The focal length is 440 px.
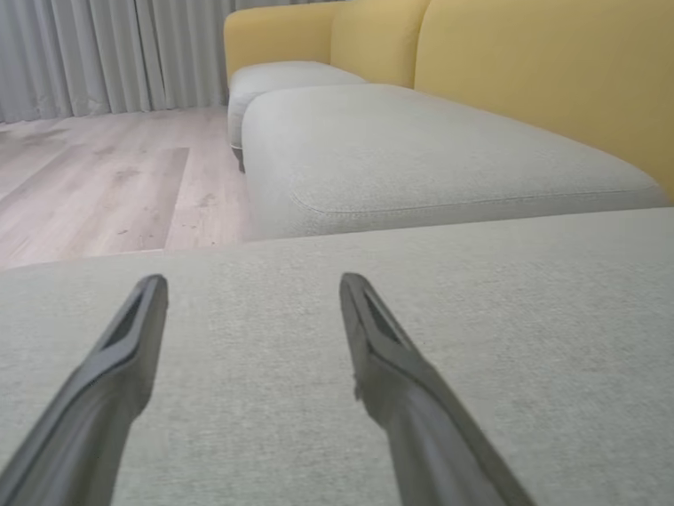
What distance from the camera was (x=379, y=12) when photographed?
183.1 centimetres

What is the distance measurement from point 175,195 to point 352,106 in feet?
2.650

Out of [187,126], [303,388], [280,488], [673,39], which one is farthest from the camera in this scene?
[187,126]

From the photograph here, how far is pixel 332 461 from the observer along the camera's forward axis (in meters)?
0.189

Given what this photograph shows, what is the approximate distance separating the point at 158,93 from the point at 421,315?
355.6cm

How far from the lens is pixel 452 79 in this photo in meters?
1.335

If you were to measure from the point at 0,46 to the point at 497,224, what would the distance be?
3.826m

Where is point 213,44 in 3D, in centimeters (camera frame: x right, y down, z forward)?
(-94.1, -160.6, 322.4)

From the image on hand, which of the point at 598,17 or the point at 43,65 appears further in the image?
the point at 43,65

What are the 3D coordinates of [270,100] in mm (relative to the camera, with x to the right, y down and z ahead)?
(-200, -459, 1292)

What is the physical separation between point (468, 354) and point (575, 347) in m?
0.058

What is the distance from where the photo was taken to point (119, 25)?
297.3cm

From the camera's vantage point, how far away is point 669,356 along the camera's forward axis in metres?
0.256

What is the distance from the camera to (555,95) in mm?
947

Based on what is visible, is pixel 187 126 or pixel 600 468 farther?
pixel 187 126

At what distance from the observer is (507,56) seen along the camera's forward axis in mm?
1088

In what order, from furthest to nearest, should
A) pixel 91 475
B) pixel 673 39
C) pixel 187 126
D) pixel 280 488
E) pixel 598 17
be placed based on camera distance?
pixel 187 126
pixel 598 17
pixel 673 39
pixel 280 488
pixel 91 475

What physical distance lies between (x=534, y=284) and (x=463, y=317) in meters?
0.070

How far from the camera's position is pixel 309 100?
3.820ft

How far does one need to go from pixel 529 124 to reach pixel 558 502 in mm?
875

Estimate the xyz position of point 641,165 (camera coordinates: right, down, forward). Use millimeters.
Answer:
(474, -137, 768)

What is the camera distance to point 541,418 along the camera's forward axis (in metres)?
0.215

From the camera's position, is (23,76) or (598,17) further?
(23,76)
